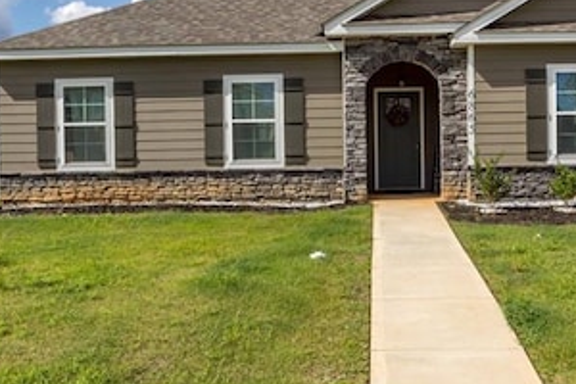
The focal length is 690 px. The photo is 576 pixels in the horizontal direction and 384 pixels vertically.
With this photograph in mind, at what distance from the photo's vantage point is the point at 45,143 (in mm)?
13625

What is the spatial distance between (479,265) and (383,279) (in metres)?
1.14

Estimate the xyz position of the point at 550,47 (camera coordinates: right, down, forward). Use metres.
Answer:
(4.54, -2.51, 11.58)

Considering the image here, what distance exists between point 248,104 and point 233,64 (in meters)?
0.81

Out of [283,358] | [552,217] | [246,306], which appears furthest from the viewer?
[552,217]

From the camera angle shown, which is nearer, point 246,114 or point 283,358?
point 283,358

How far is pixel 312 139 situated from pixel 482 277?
6.66m

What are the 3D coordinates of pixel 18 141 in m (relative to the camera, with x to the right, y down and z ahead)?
(-5.15, -0.99, 13.69)

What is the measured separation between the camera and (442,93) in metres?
12.1

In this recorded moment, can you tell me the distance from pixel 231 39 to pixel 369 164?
3.66 m

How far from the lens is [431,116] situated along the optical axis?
13.9 m

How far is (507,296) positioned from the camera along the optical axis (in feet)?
19.7

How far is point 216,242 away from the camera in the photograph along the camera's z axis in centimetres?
901

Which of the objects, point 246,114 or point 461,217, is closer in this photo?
point 461,217

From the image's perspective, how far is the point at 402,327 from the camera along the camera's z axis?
5.37 m

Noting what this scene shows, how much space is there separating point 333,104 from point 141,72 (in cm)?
371

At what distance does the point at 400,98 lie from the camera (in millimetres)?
13923

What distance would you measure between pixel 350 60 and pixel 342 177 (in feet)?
7.14

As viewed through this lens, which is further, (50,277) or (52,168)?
(52,168)

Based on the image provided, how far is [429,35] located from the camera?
1206 cm

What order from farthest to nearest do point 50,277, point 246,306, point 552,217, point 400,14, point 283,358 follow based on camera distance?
point 400,14, point 552,217, point 50,277, point 246,306, point 283,358

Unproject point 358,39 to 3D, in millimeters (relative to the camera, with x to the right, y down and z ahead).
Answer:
(1268, -2746, 12256)

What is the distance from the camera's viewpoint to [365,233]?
369 inches
